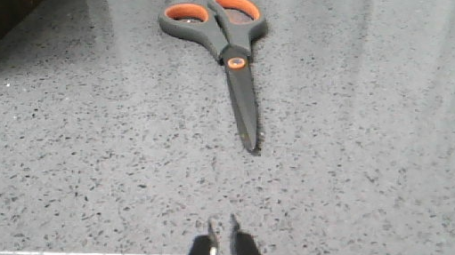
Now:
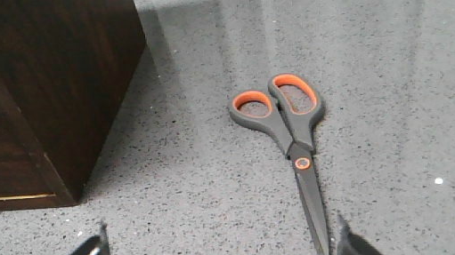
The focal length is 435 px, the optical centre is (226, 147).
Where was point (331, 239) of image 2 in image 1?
[260, 133]
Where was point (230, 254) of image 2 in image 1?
[133, 141]
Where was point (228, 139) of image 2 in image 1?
[153, 45]
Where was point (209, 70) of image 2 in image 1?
out of view
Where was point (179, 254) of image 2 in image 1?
[67, 139]
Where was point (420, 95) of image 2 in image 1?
[371, 25]
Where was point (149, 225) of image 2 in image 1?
[35, 111]
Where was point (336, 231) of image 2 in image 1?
[267, 126]
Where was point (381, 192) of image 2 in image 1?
[322, 96]
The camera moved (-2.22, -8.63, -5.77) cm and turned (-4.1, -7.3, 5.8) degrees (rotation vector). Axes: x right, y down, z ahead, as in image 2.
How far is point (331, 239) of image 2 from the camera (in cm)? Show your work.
Same point in image 1: (260, 133)
Lens distortion: small
Without the rotation = (260, 133) rotated by (4.1, 7.3, -5.8) degrees = (314, 95)
Parallax in y = 95 - 239 = -144 px
Pixels from centre = 95 - 147 = -52 px
Depth = (focal length * move down - pixels from centre * move ahead) / parallax = (435 * (-8.63) - (-52) * (-5.77)) / (-144) = (-3754.05 - 300.04) / (-144) = -4054.09 / (-144) = 28.2 cm
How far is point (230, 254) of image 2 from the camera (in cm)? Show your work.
Same point in image 1: (133, 141)
Lens distortion: small
Without the rotation = (133, 141) rotated by (4.1, 7.3, -5.8) degrees = (188, 117)
Parallax in y = 117 - 254 = -137 px
Pixels from centre = 117 - 147 = -30 px
Depth = (focal length * move down - pixels from centre * move ahead) / parallax = (435 * (-8.63) - (-30) * (-5.77)) / (-137) = (-3754.05 - 173.1) / (-137) = -3927.15 / (-137) = 28.7 cm
